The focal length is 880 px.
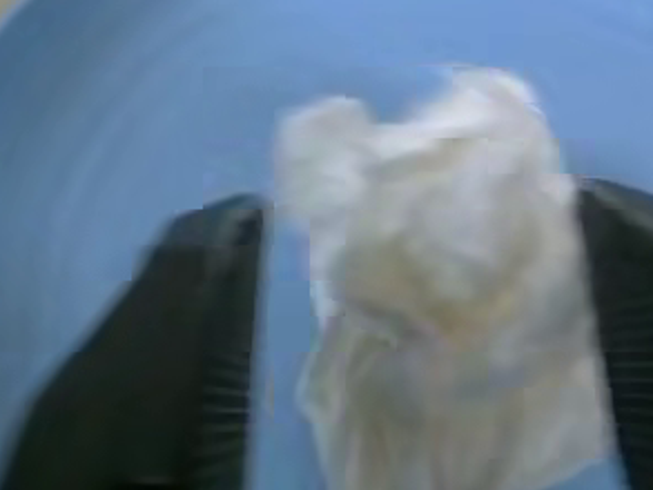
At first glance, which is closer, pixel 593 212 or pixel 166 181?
pixel 593 212

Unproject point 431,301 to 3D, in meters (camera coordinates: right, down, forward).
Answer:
(0.013, 0.007, 0.111)

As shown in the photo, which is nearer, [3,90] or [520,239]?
[520,239]

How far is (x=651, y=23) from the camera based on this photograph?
7.16 inches

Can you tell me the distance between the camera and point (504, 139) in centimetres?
12.0

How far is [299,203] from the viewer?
0.126 m

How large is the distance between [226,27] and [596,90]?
0.076 m

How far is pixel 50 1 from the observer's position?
159mm

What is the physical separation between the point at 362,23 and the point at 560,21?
4.2 cm

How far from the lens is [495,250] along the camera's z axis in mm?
111

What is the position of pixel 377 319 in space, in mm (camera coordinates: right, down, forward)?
(6, 9, 113)

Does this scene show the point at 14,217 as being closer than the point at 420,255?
No

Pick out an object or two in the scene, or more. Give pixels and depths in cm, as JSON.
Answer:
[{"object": "crumpled white paper", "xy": [440, 288], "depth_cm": 11.1}]

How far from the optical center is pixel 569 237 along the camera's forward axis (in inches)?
4.58

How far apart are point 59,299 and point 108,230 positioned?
0.051ft

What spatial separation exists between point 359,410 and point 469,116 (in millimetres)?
43

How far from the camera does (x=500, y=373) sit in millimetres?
112

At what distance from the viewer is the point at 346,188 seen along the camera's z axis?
0.119 metres
